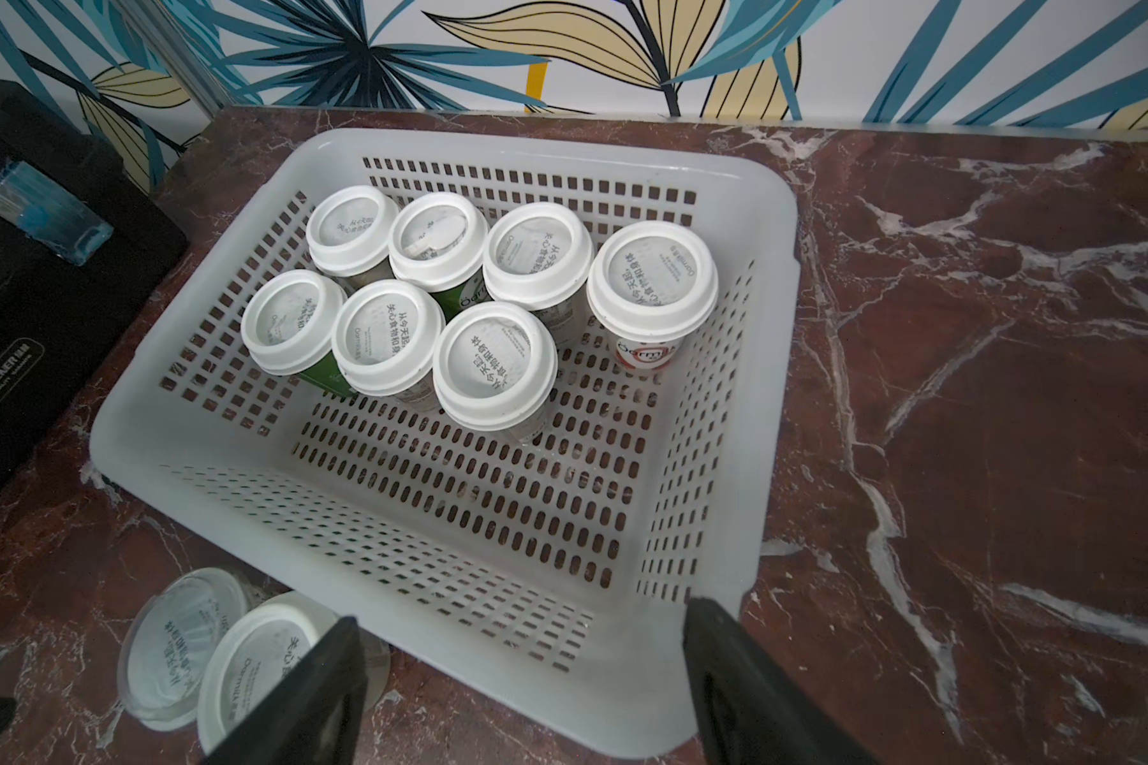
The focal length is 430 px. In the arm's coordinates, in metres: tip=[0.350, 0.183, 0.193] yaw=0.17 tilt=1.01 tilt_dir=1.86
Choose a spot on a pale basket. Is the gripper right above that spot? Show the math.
Pale basket: pixel (122, 430)
Where the gripper would land: (575, 635)
Offset right in the picture ≈ -0.253 m
Offset up in the picture ≈ 0.094 m
Picture right, in the arm's axes = (cos(yaw), sin(yaw)) = (cos(0.17), sin(0.17)) = (0.986, 0.169)
Picture up, in the arm's axes = (-sin(yaw), cos(yaw)) = (-0.169, 0.986)
Move = offset right × picture right + offset up × picture up = -0.253 × (0.986, 0.169) + 0.094 × (-0.169, 0.986) = (-0.265, 0.050) m
New position = tip + move = (0.350, 0.183) + (-0.265, 0.050) = (0.085, 0.233) m
Distance to move = √((-0.265)² + 0.050²) = 0.270 m
Lined up (within 0.02 m)? 0.270 ≥ 0.02, so no
